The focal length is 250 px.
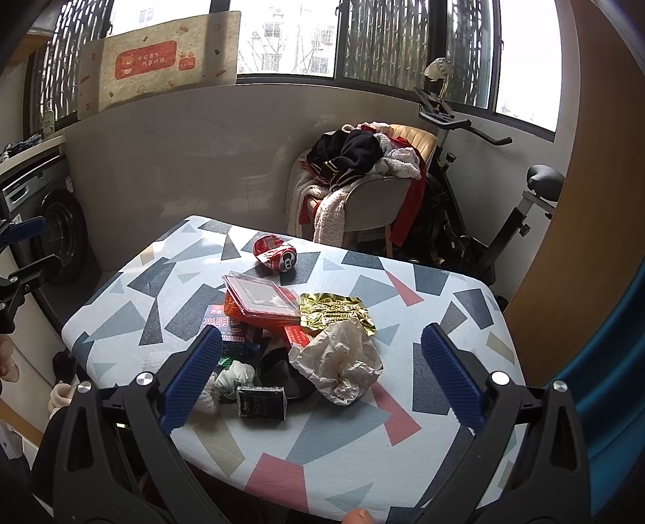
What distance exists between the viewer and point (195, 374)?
0.272 ft

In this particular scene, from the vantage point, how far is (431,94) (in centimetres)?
106.3

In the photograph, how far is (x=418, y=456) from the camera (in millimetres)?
239

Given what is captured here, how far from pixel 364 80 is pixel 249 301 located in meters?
1.55

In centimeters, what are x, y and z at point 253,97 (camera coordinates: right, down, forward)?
(-34.7, -80.7, 102.5)

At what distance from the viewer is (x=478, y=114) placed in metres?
1.13

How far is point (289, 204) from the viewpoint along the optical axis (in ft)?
4.34

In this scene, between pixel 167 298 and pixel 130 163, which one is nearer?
pixel 167 298

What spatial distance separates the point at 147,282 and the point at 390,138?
102.5 centimetres

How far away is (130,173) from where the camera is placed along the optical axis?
977 mm

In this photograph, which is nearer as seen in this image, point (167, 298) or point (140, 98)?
point (167, 298)

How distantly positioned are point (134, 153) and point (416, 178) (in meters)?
1.39

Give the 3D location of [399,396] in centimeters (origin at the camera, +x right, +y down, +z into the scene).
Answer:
(11.7, 21.2, 32.5)

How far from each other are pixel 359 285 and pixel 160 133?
1.21m

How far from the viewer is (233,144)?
113.4 centimetres

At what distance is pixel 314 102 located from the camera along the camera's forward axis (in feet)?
3.73

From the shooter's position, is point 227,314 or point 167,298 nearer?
point 227,314

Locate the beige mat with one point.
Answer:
[159,61]
